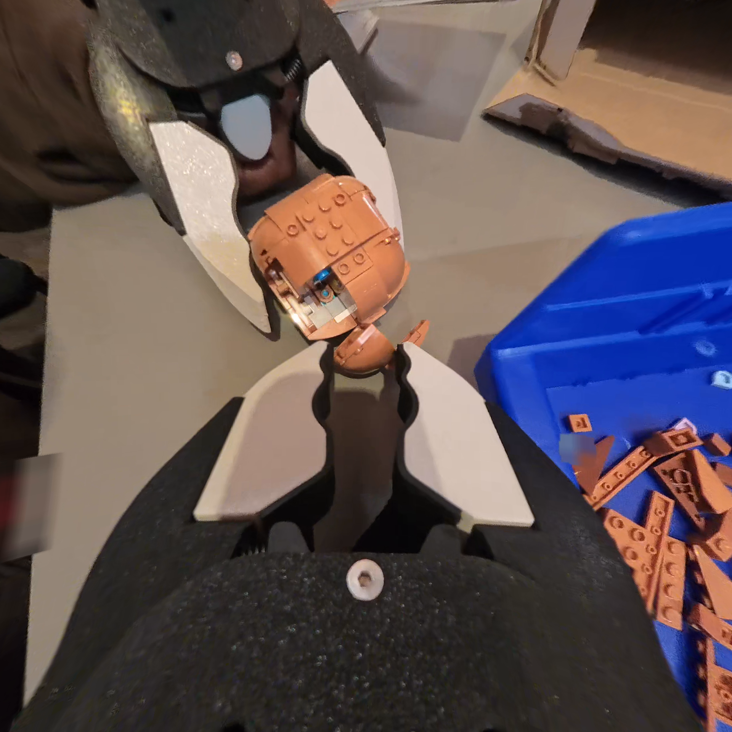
| the spot at (260,400) range from camera (inches) | 3.6 |
| distance from camera to the spot at (47,205) (inches) | 9.7 |
| the spot at (327,639) distance from viewpoint (inches) | 1.7 |
